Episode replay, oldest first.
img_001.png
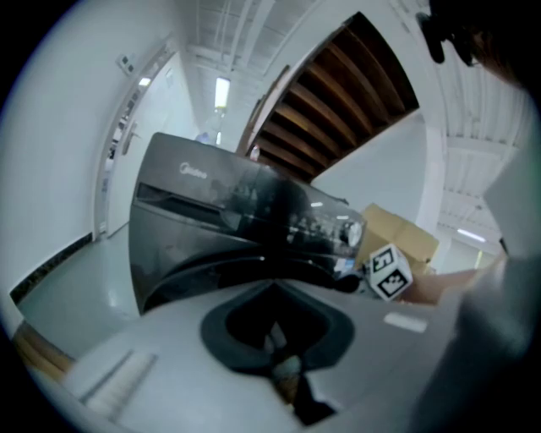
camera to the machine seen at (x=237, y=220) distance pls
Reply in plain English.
Depth: 0.207m.

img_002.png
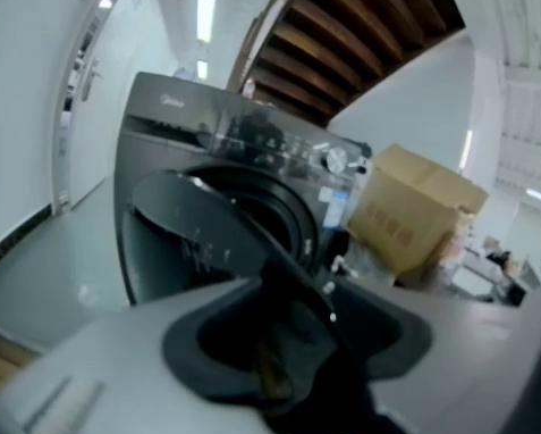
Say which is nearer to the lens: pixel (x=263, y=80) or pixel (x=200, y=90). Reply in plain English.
The closer one is pixel (x=200, y=90).

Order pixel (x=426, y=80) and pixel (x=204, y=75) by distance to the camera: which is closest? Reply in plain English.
The nearer one is pixel (x=426, y=80).

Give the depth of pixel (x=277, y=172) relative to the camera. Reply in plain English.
Its depth is about 0.367m.

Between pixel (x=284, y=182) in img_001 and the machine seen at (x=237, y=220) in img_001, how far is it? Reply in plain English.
0.107m or so.

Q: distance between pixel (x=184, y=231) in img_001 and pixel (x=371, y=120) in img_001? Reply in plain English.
That's roughly 2.126m.

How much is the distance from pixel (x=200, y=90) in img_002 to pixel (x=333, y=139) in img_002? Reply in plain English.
Roughly 0.316m.

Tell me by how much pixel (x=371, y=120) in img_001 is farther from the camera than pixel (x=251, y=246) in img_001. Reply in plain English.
I'd say 0.915m.

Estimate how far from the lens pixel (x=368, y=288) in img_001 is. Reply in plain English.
It's roughly 0.208m from the lens.

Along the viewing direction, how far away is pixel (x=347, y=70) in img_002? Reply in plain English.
Somewhere near 1.248m.

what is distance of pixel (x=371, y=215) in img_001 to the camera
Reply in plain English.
That's 0.766m.

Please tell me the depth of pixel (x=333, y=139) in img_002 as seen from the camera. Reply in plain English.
Close to 0.373m.

